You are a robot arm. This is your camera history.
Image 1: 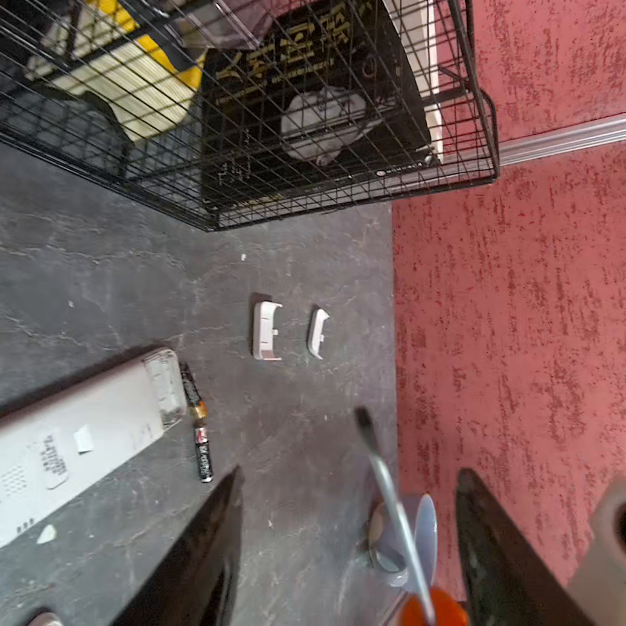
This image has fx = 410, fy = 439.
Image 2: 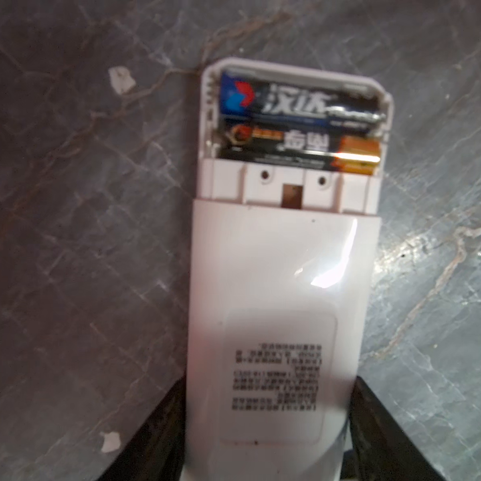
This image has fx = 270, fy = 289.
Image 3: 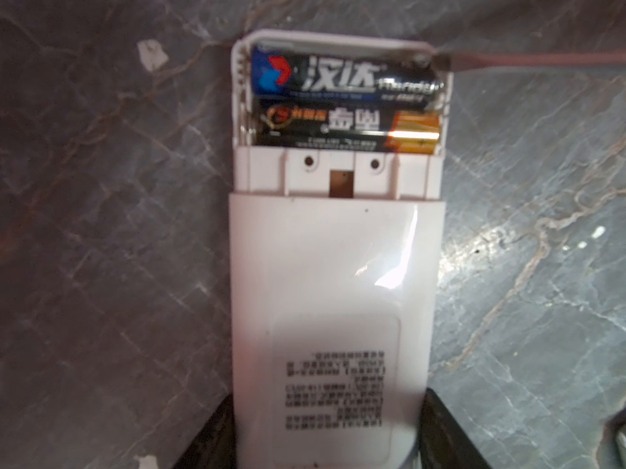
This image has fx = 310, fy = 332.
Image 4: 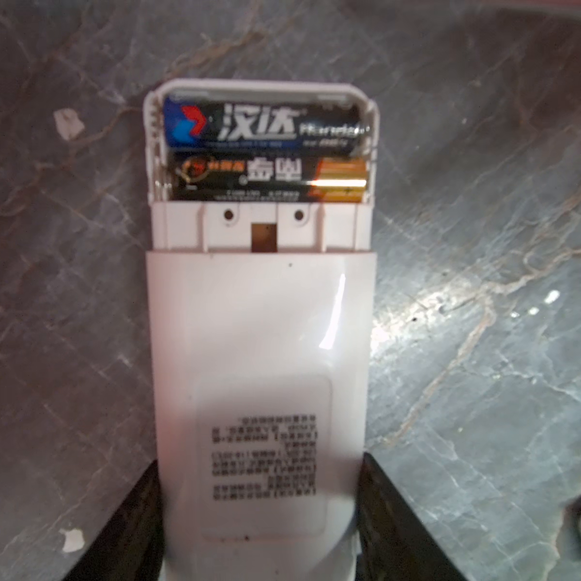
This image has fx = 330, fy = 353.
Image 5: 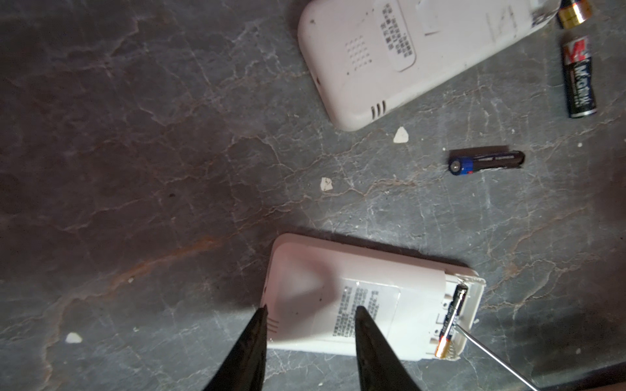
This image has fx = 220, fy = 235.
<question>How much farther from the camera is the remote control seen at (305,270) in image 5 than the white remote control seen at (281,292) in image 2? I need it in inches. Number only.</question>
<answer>1.2</answer>
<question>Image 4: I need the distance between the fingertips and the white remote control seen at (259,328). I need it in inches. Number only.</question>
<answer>1.9</answer>
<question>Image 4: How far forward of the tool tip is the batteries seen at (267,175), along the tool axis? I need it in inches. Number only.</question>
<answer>0.5</answer>
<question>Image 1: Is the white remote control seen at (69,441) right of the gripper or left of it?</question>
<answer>left</answer>
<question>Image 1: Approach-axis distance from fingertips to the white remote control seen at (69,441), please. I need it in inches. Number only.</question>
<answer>4.0</answer>
